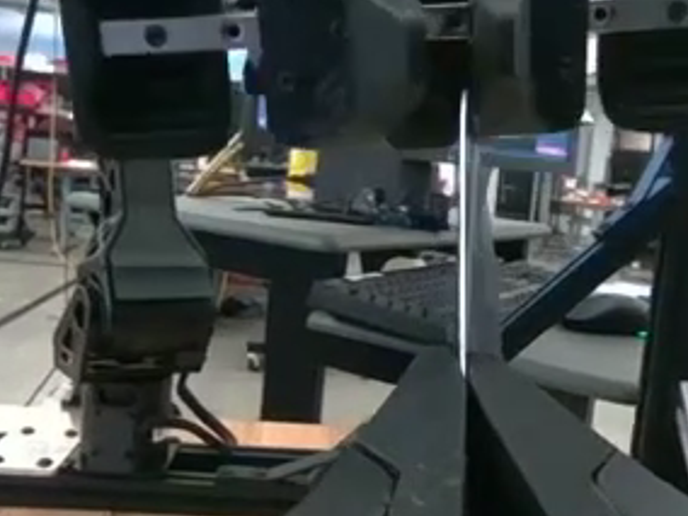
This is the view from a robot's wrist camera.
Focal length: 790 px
Query: Work out how far the spot at (10,466) is from the camera's viewpoint. (in inches)
Result: Approximately 19.8 in.
Query: Between the spot at (679,277) and the spot at (136,100), which is nearer the lens?
Result: The spot at (136,100).
Query: Okay, the spot at (279,444) versus the spot at (287,383): which one's closer to the camera?
Result: The spot at (279,444).
Query: Distance from the spot at (136,100) to the spot at (10,466)? (in inches)
Result: Approximately 14.4 in.
Query: Distance of the spot at (170,105) from the lens? (in inches)
Result: Approximately 8.6 in.
Query: From this vantage point, how far off is the spot at (628,52)? (in inches)
Result: Approximately 8.5 in.
Query: Quick check: how far is the spot at (279,444) from the spot at (679,277)? (in inches)
Result: Approximately 12.3 in.
